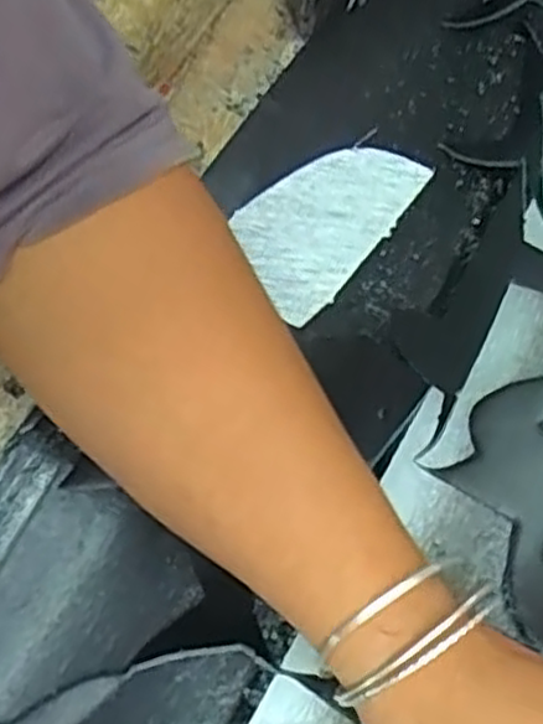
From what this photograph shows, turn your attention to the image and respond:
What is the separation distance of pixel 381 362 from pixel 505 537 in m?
0.092

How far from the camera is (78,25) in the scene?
27.9 centimetres

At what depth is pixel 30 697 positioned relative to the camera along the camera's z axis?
1.135 ft

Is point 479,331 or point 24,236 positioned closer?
point 24,236

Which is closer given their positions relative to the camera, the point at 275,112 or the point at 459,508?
the point at 459,508

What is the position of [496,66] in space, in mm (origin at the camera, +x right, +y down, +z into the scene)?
(123, -162, 455)

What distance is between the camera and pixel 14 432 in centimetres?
37.2

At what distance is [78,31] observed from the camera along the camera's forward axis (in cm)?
27.9

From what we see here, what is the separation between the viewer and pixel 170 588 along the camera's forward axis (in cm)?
36.2

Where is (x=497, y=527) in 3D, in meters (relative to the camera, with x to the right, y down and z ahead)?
(0.091, 0.067, 0.332)

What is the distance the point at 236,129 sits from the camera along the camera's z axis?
43.0 cm

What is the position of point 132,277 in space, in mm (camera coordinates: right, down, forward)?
(-44, -27, 278)

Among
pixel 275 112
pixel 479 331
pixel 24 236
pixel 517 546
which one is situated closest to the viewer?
pixel 24 236

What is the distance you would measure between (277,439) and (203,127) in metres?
0.213

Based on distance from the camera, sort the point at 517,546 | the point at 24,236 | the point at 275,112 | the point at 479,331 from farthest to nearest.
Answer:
1. the point at 275,112
2. the point at 479,331
3. the point at 517,546
4. the point at 24,236

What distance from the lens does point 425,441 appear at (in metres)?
0.344

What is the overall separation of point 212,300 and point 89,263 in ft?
0.133

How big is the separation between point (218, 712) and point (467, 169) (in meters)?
0.282

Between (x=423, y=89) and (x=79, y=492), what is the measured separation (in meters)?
0.271

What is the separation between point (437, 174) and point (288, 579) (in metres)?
0.247

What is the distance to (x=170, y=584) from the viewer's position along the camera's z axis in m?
0.362

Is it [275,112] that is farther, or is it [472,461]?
[275,112]

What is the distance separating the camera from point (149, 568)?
36.3 cm
